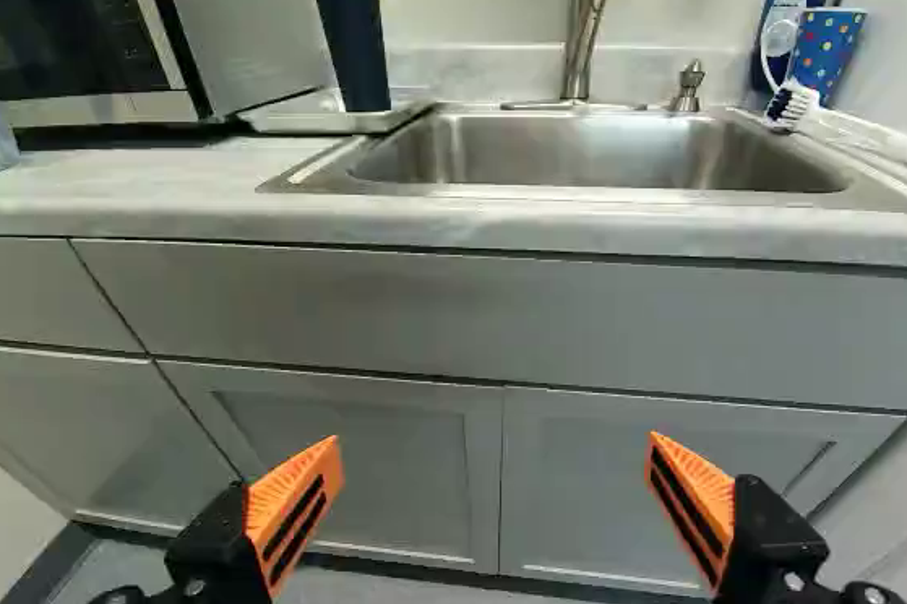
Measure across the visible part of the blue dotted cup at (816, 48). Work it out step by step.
Physical span ≈ 8.2 cm
Edge pixels: (797, 42), (849, 60)
Apparent span = √((849 − 797)² + (60 − 42)²) = 55 px
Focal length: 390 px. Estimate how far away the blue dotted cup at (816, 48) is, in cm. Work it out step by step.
Distance from the camera = focal length × physical span / apparent span = 390 × 8.2 / 55 = 58.1 cm
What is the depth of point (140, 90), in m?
0.467
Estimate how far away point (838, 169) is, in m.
0.397
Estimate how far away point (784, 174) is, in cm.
48.5
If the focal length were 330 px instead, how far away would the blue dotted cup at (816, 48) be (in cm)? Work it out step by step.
Distance from the camera = focal length × physical span / apparent span = 330 × 8.2 / 55 = 49.2 cm
